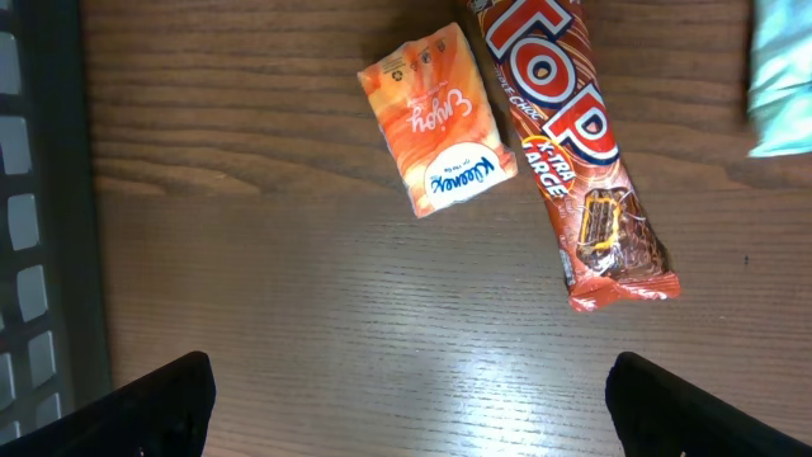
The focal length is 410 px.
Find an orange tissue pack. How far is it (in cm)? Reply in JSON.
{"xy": [438, 126], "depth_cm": 18.3}
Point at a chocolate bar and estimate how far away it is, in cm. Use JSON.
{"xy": [577, 166], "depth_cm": 18.8}
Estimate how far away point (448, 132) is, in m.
0.182
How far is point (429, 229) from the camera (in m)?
0.224
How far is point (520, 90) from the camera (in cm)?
18.8
